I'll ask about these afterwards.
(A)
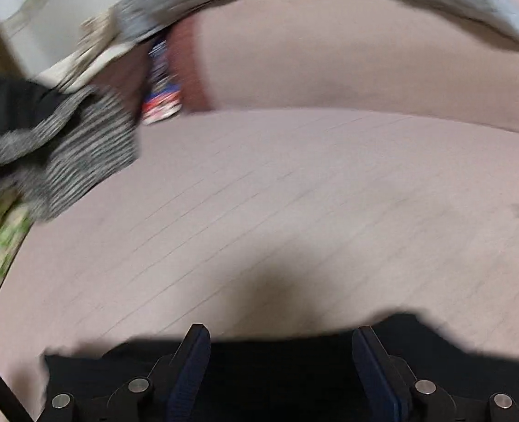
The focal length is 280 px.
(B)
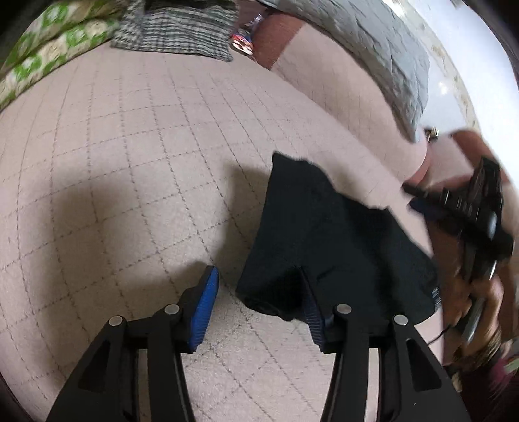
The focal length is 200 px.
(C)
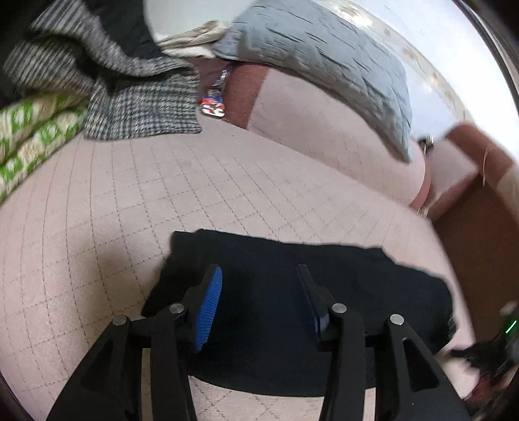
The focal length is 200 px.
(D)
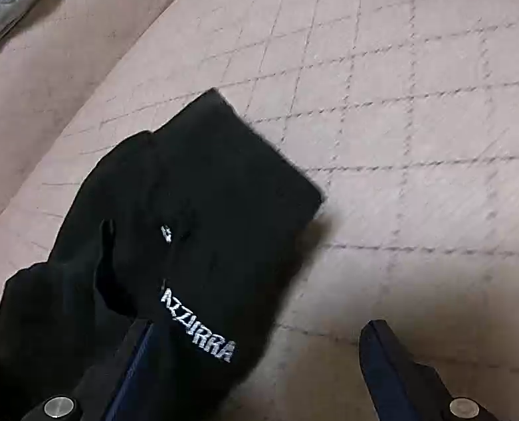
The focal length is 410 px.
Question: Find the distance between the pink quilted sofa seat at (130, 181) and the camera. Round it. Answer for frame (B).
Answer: Close to 12 centimetres.

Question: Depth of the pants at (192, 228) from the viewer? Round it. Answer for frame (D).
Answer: Its depth is about 16 centimetres.

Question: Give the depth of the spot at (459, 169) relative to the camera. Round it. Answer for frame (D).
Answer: 13 centimetres.

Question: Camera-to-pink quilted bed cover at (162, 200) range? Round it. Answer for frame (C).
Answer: About 22 centimetres.

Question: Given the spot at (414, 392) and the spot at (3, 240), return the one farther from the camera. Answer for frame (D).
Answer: It's the spot at (3, 240).

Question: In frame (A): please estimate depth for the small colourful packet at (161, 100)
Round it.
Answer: 49 centimetres from the camera.

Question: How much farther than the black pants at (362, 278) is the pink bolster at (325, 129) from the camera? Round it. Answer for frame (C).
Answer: 23 centimetres, approximately.

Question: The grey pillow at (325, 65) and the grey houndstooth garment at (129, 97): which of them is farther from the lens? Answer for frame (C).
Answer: The grey pillow sits farther back.

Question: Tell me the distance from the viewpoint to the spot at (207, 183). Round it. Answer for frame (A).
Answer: That's 30 centimetres.

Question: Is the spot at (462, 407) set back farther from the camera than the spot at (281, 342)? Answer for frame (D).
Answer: No

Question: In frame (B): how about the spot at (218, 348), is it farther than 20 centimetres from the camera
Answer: No

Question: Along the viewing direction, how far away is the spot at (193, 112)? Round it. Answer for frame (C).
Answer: It's about 38 centimetres away.

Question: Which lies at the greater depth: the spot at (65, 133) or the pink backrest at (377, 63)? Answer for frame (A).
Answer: The spot at (65, 133) is further.

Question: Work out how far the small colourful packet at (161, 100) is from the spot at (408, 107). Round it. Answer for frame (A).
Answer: Somewhere around 42 centimetres.

